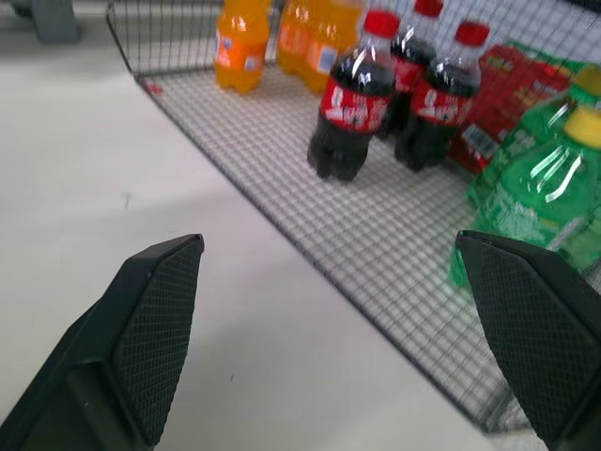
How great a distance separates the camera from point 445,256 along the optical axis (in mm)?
349

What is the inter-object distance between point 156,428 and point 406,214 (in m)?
0.342

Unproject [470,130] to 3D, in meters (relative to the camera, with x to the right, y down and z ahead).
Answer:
(0.214, -0.120, 0.461)

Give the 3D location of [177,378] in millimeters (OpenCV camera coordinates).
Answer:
(-26, 33, 80)

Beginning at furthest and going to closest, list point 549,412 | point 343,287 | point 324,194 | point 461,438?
point 324,194
point 343,287
point 461,438
point 549,412

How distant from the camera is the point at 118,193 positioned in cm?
30.3

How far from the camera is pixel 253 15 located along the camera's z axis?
1.351 ft

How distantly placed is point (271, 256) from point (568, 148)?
8.68 inches

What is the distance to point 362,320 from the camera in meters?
0.273

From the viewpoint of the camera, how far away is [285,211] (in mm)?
338

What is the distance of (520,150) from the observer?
35.3 centimetres

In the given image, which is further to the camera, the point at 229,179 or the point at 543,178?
the point at 229,179

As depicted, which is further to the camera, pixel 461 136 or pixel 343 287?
pixel 461 136

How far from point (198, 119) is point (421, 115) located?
24.2cm

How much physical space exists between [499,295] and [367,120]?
292 mm

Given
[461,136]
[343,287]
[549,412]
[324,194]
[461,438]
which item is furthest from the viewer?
[461,136]

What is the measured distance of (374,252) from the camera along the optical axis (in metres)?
0.329

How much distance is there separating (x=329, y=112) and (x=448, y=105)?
0.134 metres

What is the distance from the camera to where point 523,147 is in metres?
0.352

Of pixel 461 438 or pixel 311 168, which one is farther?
pixel 311 168

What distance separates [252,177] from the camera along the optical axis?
0.362 m

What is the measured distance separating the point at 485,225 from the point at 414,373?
0.126 metres

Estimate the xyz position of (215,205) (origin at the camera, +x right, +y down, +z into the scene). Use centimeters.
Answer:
(-7.1, -1.8, 32.2)
